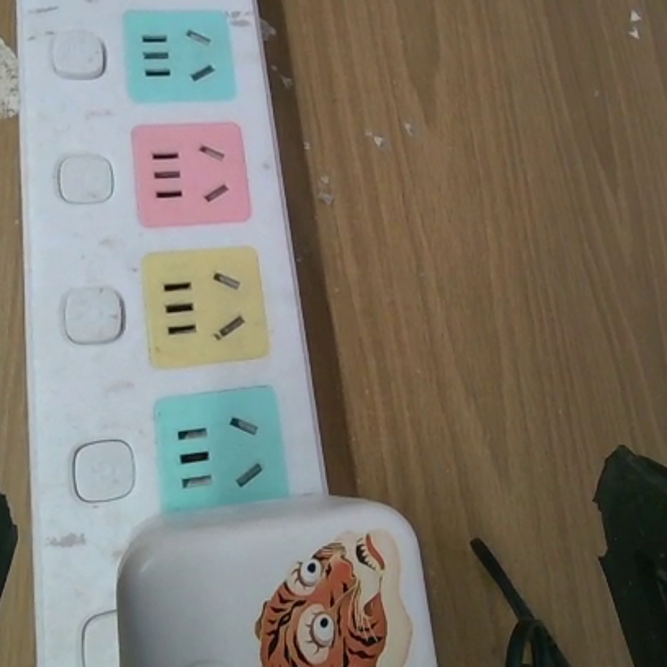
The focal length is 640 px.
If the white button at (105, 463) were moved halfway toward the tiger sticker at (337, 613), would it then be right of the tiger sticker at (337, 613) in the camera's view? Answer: No.
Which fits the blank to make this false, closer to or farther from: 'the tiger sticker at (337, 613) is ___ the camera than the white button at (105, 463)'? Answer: Farther from.
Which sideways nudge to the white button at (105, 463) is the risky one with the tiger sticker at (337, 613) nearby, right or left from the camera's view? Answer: Right.
